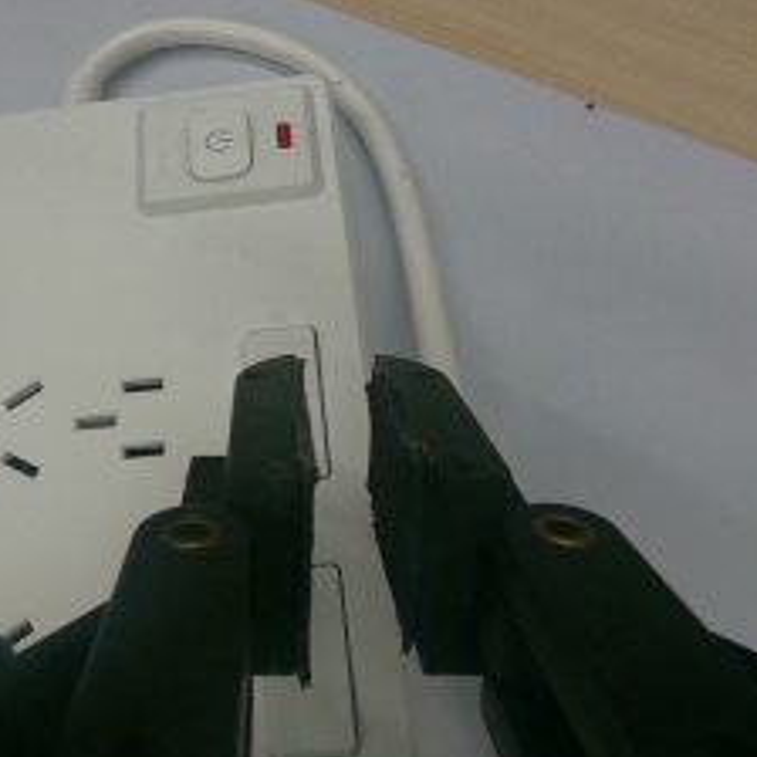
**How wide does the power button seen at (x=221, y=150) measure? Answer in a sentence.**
Side to side, the width of the power button seen at (x=221, y=150) is about 0.013 m.

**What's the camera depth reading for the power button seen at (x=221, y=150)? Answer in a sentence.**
The estimated depth of the power button seen at (x=221, y=150) from the camera is 0.154 m.

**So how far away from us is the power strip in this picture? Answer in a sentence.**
Seen from the camera, the power strip lies at a depth of 0.150 m.

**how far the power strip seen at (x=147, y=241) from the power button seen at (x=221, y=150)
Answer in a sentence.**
The 3D distance between the power strip seen at (x=147, y=241) and the power button seen at (x=221, y=150) comes to 0.025 m.

